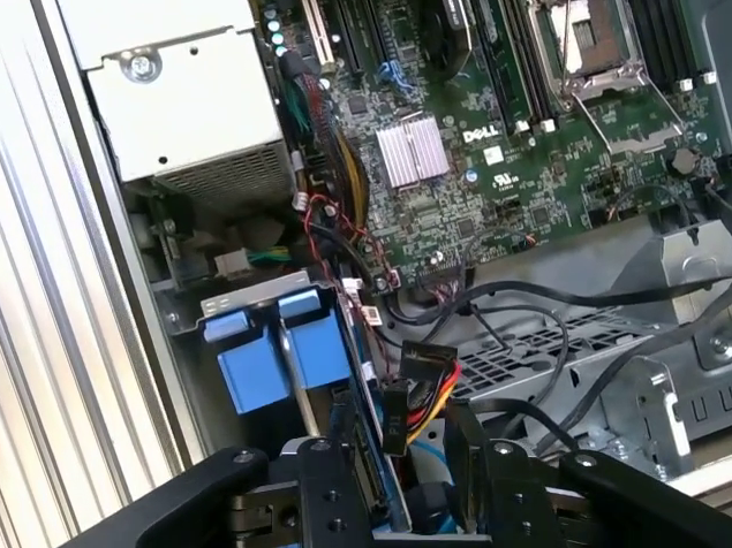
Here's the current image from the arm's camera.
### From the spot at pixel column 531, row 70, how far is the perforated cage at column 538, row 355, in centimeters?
20.5

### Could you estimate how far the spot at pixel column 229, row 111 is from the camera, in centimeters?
17.3

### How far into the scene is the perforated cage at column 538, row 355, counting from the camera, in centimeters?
28.9

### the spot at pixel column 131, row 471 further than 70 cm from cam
no

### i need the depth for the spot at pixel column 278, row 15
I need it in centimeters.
31.2

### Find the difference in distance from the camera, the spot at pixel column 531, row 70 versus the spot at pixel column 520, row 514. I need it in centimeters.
25.1

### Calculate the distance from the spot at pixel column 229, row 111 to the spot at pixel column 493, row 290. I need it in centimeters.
23.0

